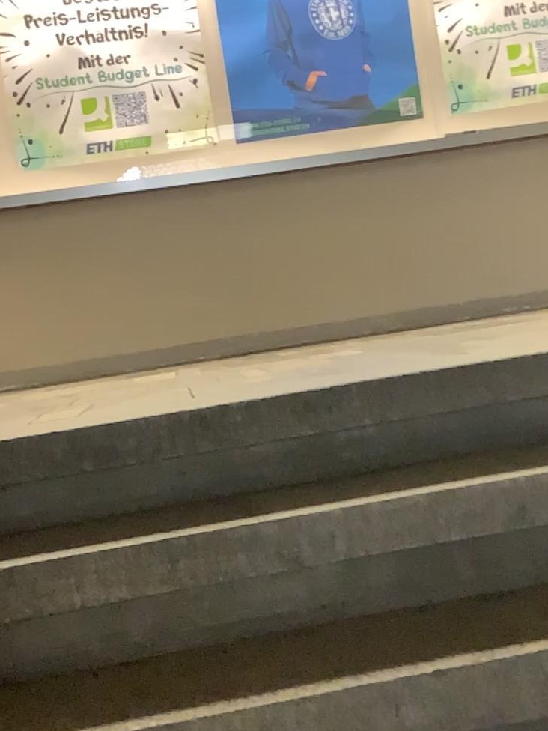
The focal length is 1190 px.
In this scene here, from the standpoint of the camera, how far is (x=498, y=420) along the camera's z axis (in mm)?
2068

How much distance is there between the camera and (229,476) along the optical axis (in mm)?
2039

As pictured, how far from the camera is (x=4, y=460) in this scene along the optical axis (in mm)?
2013

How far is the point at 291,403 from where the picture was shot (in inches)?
80.7

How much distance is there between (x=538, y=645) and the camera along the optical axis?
1.48 m

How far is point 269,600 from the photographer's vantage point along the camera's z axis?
1.76 meters

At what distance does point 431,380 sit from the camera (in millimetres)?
2074

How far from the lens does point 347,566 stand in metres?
1.76

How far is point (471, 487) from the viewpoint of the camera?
69.8 inches
